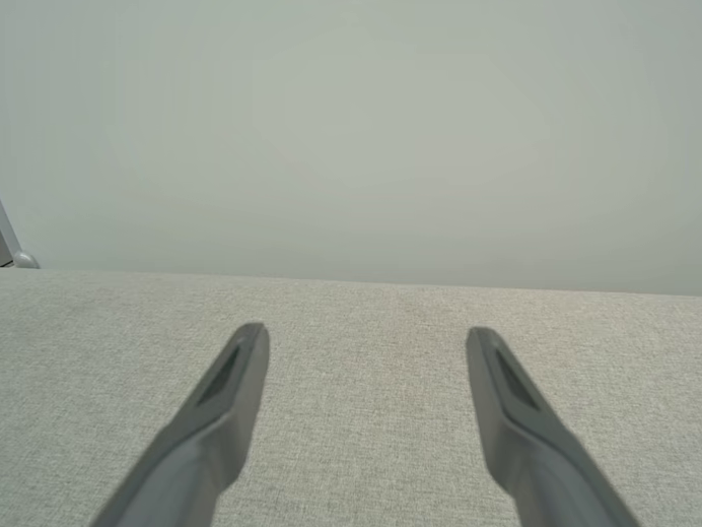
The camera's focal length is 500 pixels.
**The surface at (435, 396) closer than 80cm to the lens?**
Yes.

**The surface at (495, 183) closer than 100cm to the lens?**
Yes.

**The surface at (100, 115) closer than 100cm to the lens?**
Yes.

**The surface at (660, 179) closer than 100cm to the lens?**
Yes.

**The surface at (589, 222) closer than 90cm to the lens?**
Yes.

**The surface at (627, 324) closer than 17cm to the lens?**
No.

